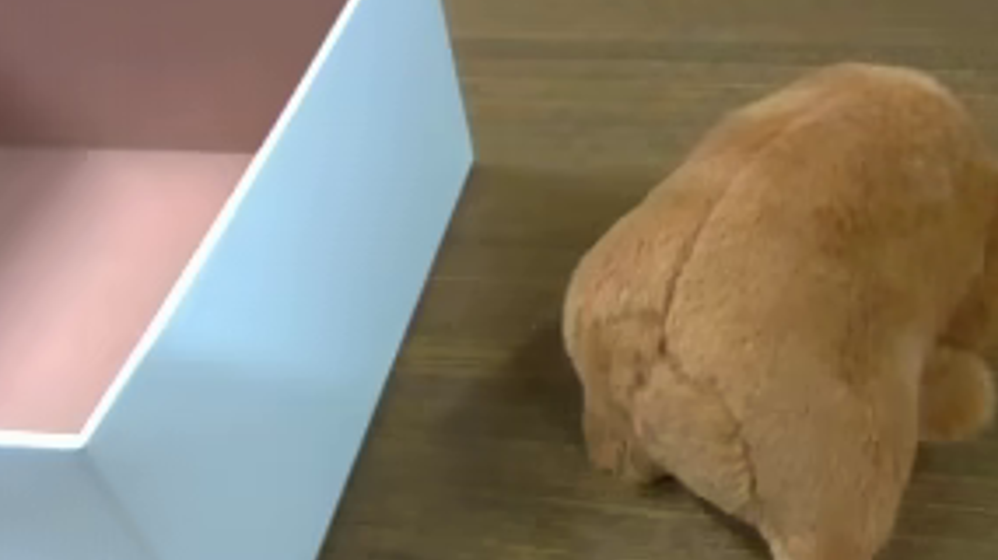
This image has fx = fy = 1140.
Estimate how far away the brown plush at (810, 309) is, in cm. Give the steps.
True size ≈ 9.9 cm
Edge pixels: (671, 478), (970, 117)
Size in the image = √((970 − 671)² + (478 − 117)²) = 469 px
Depth = focal length × true size ÷ size in the image = 1140 × 9.9 ÷ 469 = 24.1 cm
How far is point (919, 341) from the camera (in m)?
0.238
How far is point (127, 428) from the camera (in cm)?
19.4
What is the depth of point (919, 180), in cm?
23.0
